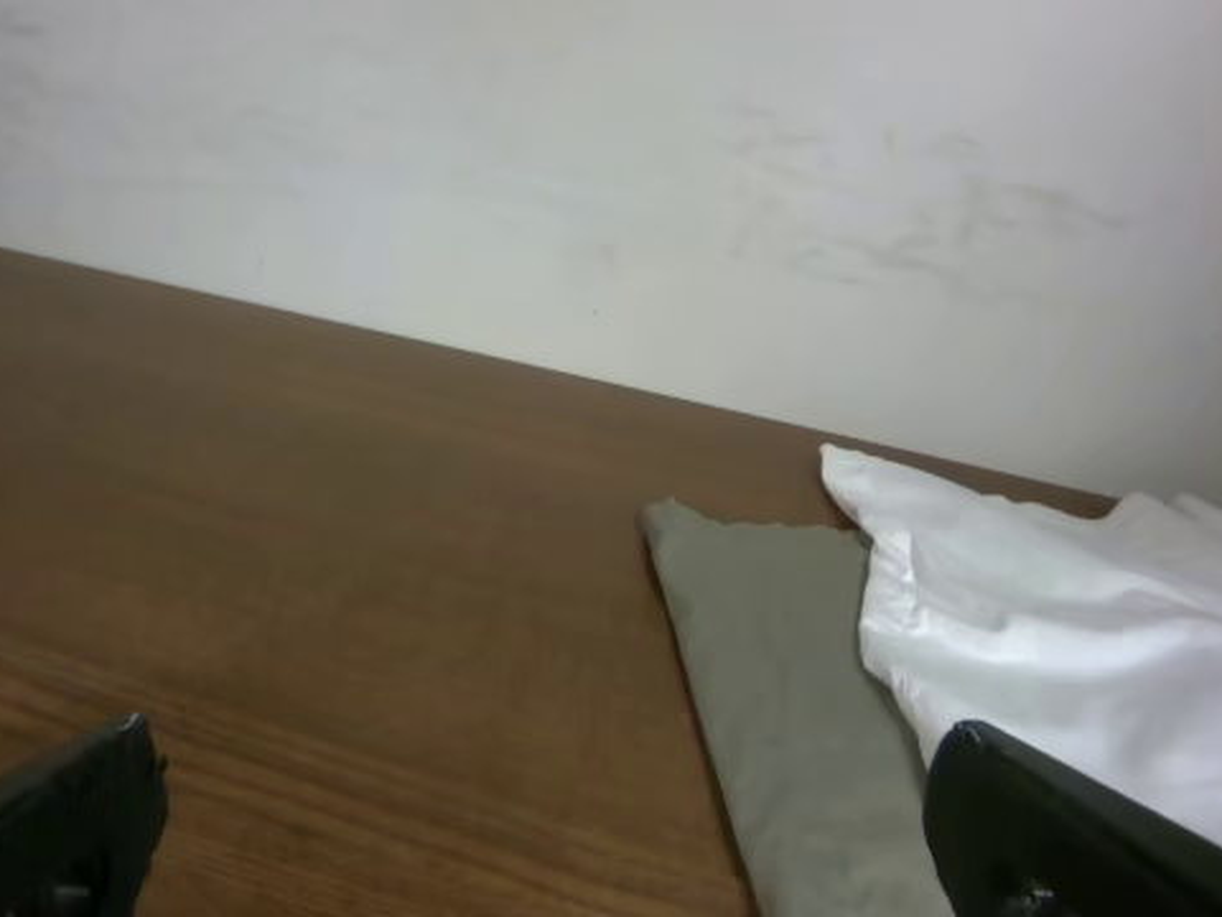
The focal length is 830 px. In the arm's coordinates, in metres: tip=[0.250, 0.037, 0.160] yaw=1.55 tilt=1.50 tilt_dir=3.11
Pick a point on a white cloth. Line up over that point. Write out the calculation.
White cloth: pixel (1144, 635)
Going straight down, the gripper lands: below the image
Offset right in the image ≈ 0.294 m
Offset up in the image ≈ 0.224 m
Image right, in the arm's axes = (cos(yaw), sin(yaw)) = (cos(1.55), sin(1.55)) = (0.021, 1.000)
Image up, in the arm's axes = (-sin(yaw), cos(yaw)) = (-1.000, 0.021)
Move = offset right × image right + offset up × image up = 0.294 × (0.021, 1.000) + 0.224 × (-1.000, 0.021) = (-0.218, 0.299) m
Goal = tip + move = (0.250, 0.037) + (-0.218, 0.299) = (0.032, 0.336) m
Distance to move = √((-0.218)² + 0.299²) = 0.370 m
Lined up before the move (within 0.02 m)? 0.370 ≥ 0.02, so no
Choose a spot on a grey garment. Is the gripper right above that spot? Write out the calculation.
Grey garment: pixel (815, 755)
Going straight down, the gripper lands: below the image
Offset right in the image ≈ 0.134 m
Offset up in the image ≈ 0.166 m
Image right, in the arm's axes = (cos(yaw), sin(yaw)) = (cos(1.55), sin(1.55)) = (0.021, 1.000)
Image up, in the arm's axes = (-sin(yaw), cos(yaw)) = (-1.000, 0.021)
Move = offset right × image right + offset up × image up = 0.134 × (0.021, 1.000) + 0.166 × (-1.000, 0.021) = (-0.163, 0.137) m
Goal = tip + move = (0.250, 0.037) + (-0.163, 0.137) = (0.087, 0.174) m
Distance to move = √((-0.163)² + 0.137²) = 0.213 m
Lined up (within 0.02 m)? 0.213 ≥ 0.02, so no
